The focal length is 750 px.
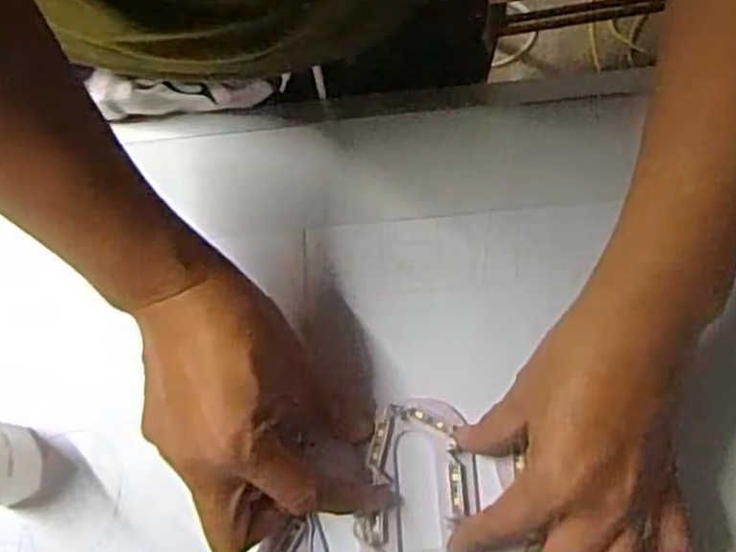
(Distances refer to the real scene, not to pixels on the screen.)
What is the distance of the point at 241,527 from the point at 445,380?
133 mm

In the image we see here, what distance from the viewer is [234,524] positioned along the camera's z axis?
0.385m

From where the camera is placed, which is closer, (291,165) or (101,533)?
(101,533)

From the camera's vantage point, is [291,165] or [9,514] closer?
[9,514]

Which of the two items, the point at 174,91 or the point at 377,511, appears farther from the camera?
the point at 174,91

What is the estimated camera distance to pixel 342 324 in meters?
0.454

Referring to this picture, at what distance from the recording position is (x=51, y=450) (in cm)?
45.4

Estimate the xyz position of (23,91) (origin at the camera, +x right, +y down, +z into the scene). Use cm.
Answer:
(-14.6, -7.9, 32.5)

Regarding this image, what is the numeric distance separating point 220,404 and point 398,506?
122mm

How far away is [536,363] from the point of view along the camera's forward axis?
36.2 centimetres

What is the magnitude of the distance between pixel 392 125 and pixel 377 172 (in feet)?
0.113

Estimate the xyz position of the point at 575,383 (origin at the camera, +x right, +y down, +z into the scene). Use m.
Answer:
(0.095, 0.048, 0.339)

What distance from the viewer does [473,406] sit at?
1.406 ft

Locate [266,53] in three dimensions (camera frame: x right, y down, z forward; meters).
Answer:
(-0.061, -0.137, 0.455)

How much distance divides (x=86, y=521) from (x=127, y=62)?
263 mm

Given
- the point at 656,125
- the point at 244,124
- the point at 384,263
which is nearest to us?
the point at 656,125

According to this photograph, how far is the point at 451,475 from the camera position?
0.418 meters

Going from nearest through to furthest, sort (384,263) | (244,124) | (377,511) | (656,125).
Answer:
1. (656,125)
2. (377,511)
3. (384,263)
4. (244,124)

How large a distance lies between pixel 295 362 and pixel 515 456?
0.131 m

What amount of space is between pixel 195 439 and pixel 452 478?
5.54 inches

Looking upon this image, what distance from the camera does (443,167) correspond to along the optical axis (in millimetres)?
479

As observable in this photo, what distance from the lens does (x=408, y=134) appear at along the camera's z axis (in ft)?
1.592

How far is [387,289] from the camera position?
1.506 ft
